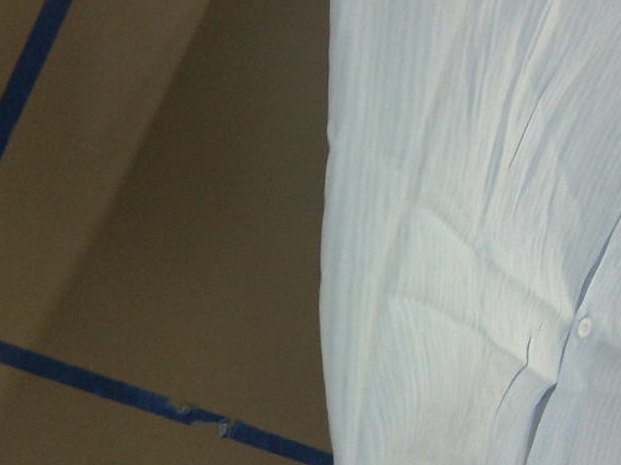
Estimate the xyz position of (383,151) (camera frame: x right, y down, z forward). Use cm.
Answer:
(3.0, -3.3, 24.0)

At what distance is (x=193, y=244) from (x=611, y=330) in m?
0.239

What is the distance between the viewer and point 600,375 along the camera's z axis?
1.094 feet

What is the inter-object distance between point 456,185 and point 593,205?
99mm

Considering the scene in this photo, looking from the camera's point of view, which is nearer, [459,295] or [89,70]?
[89,70]

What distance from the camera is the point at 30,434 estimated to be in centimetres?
26.6

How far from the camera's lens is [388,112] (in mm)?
242

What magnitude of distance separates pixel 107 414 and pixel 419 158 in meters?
0.191

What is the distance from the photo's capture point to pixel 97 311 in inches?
10.56

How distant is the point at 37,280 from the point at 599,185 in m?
0.292

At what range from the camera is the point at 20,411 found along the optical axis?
0.264 m

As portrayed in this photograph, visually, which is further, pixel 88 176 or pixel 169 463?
pixel 169 463

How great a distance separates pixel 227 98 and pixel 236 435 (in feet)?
0.556

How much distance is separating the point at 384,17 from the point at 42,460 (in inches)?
9.98

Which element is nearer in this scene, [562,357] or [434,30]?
[434,30]

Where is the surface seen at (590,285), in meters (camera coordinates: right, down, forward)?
(0.157, 0.030, 0.324)

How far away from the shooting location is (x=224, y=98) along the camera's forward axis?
0.893ft

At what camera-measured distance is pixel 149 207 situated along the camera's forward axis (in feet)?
0.882

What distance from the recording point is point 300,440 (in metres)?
0.305

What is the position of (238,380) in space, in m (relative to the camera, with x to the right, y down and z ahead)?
(-0.037, 0.075, 0.292)

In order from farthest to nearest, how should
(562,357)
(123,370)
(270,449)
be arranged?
(562,357) → (270,449) → (123,370)

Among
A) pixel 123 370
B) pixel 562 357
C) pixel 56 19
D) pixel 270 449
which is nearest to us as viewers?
pixel 56 19

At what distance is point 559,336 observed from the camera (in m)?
0.320
